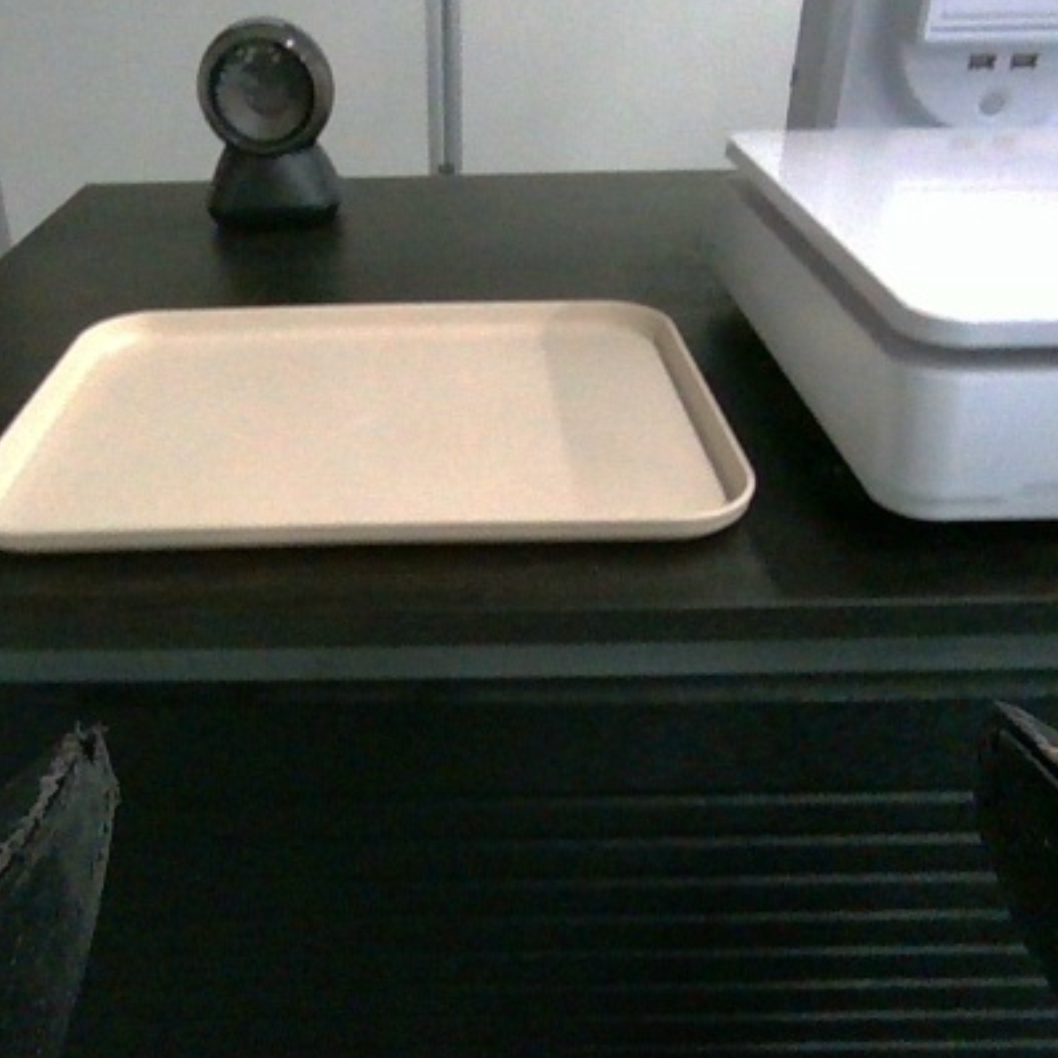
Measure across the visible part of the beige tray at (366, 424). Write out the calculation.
Actual span ≈ 30.3 cm
Edge pixels: (7, 432), (722, 417)
Span in the image = √((722 - 7)² + (432 - 417)²) = 715 px
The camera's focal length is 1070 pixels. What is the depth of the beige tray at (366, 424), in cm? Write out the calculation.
Depth = focal length · actual span / span in the image = 1070 · 30.3 / 715 = 45.3 cm
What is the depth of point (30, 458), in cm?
45.7
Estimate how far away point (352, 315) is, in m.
0.575
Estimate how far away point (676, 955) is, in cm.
42.8
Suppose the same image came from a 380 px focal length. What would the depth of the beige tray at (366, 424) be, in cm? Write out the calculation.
Depth = focal length · actual span / span in the image = 380 · 30.3 / 715 = 16.1 cm
